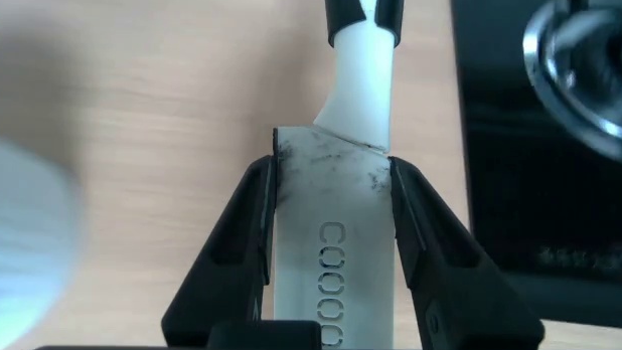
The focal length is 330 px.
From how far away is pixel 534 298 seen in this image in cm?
27.9

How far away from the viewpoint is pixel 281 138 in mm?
136

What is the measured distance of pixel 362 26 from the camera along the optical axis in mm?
139

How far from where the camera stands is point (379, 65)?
139 mm

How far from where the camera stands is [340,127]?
0.441ft

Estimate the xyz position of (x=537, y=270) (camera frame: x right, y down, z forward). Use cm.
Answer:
(19.8, 8.3, 28.7)

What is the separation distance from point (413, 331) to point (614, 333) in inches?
6.81

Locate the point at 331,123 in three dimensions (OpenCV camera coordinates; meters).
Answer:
(0.008, -0.021, 0.135)

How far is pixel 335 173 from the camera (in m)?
0.129

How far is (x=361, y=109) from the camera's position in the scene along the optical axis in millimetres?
135

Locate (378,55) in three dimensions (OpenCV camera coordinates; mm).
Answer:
(29, -51, 140)

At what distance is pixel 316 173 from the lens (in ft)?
0.426

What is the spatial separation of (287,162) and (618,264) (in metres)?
0.336

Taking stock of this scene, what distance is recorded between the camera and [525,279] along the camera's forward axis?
0.284m
